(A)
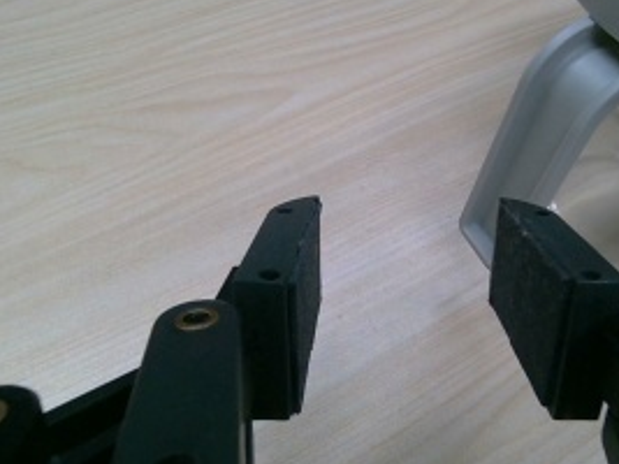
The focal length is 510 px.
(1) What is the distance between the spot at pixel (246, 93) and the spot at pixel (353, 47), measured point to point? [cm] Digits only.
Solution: 6.5
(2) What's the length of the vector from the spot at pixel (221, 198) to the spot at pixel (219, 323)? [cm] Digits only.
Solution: 12.8
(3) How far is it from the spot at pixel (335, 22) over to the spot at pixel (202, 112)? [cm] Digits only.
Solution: 9.8
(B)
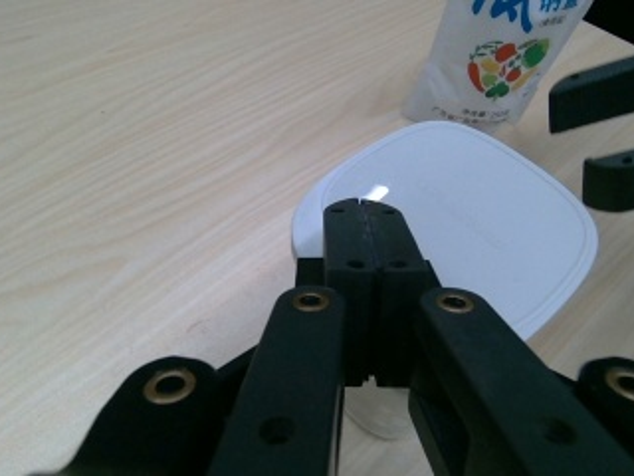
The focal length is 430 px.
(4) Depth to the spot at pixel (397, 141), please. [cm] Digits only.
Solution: 13.7
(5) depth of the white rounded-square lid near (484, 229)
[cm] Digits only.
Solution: 11.2
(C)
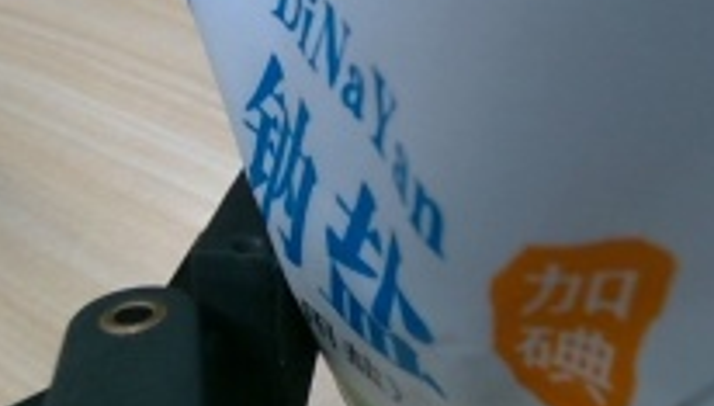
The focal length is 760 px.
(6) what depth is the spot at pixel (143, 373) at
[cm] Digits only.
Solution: 6.5
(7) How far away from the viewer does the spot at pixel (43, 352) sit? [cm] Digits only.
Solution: 18.0
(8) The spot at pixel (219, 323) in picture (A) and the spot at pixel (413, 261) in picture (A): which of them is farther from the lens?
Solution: spot at pixel (413, 261) in picture (A)
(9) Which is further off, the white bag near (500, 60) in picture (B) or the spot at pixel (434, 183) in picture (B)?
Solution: white bag near (500, 60) in picture (B)
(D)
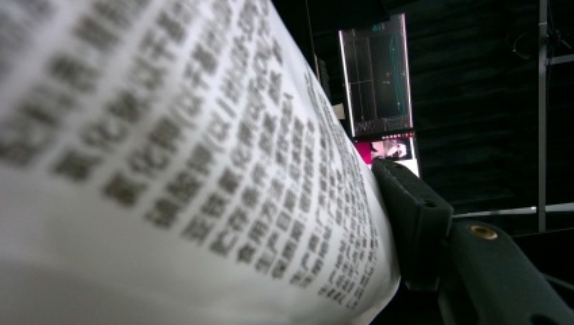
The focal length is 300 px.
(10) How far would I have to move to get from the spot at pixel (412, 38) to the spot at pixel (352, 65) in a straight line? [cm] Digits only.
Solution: 62.7
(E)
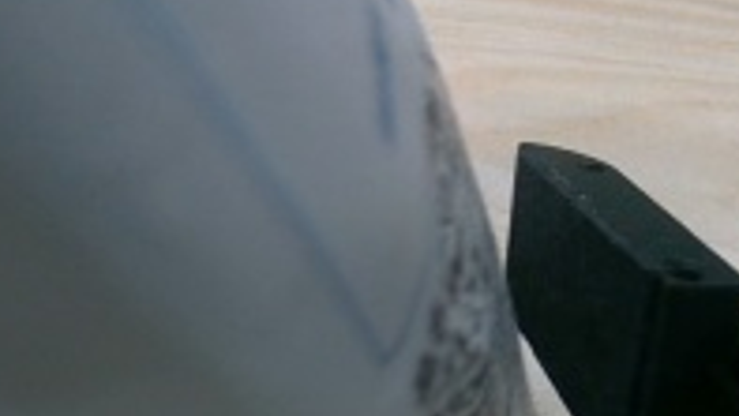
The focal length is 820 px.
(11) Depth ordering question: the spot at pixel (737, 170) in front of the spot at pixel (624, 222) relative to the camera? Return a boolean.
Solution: False
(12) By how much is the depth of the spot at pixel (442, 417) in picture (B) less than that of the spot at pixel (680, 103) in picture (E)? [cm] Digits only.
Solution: 12.1
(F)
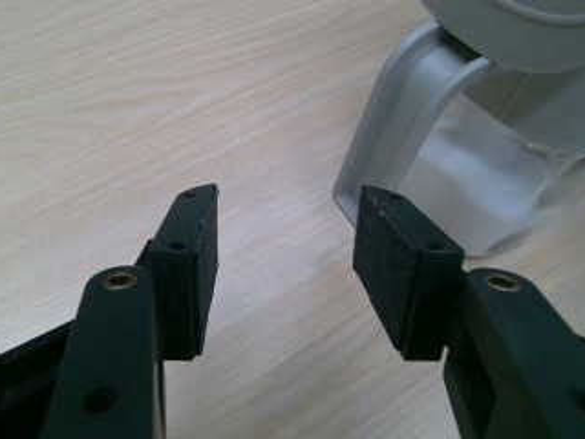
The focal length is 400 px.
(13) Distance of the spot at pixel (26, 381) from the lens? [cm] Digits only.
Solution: 6.2
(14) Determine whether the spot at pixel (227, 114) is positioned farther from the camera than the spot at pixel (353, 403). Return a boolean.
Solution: True
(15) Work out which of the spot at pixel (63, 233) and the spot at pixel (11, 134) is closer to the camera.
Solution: spot at pixel (63, 233)
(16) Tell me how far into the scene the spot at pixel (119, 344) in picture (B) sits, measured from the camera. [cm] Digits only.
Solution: 21.5
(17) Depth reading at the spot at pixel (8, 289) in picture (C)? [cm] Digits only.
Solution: 19.3
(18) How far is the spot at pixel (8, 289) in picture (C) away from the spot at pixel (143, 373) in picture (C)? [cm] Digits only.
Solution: 14.5
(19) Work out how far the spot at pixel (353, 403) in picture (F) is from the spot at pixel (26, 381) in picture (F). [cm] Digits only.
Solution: 10.8
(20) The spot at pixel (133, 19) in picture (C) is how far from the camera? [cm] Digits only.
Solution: 25.6
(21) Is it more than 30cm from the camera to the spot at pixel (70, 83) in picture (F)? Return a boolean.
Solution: False
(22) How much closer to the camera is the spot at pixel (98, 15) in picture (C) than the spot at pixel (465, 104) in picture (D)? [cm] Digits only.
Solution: 253.4
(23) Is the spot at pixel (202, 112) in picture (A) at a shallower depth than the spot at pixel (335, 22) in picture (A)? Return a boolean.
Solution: True
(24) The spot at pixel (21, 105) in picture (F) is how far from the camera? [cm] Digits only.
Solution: 20.7
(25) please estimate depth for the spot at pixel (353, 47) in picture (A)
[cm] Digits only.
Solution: 26.3
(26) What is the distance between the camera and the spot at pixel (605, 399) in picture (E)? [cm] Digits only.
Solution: 8.5
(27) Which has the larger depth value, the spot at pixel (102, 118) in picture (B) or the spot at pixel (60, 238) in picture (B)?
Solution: spot at pixel (102, 118) in picture (B)
